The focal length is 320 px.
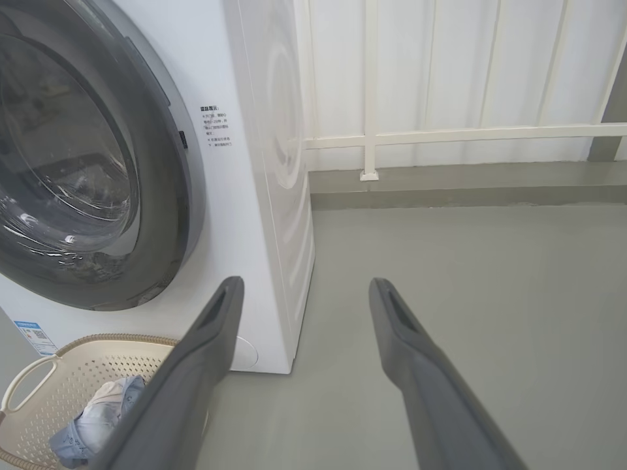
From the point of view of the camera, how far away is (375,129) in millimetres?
1236

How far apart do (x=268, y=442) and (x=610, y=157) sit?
5.204 ft

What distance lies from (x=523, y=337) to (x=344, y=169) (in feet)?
3.070

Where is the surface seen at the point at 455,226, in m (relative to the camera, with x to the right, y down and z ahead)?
(0.459, -0.025, 1.070)

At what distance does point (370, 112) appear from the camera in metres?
1.210

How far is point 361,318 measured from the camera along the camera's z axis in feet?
2.443

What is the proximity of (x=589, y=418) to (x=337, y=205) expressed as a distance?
3.057 feet

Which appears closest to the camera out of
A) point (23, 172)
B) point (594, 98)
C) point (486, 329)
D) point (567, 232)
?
point (23, 172)

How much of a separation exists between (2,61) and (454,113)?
1236 mm

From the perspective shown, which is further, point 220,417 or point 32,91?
point 220,417

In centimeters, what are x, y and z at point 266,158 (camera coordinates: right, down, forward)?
(-6.7, -10.7, 46.3)

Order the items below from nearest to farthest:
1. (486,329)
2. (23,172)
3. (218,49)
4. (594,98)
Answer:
1. (218,49)
2. (23,172)
3. (486,329)
4. (594,98)

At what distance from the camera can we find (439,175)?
50.98 inches

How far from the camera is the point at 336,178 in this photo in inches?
53.25

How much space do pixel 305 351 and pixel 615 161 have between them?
1.425m

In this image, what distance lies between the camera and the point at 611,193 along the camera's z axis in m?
1.109

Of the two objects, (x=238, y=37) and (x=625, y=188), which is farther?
(x=625, y=188)

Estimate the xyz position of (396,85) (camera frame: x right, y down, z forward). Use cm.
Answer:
(29.1, -53.1, 119.9)

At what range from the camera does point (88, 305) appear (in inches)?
19.50

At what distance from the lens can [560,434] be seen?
1.610ft

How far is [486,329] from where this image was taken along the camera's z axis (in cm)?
69.1

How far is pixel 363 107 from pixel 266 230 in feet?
3.099

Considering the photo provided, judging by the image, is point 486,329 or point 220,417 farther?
point 486,329
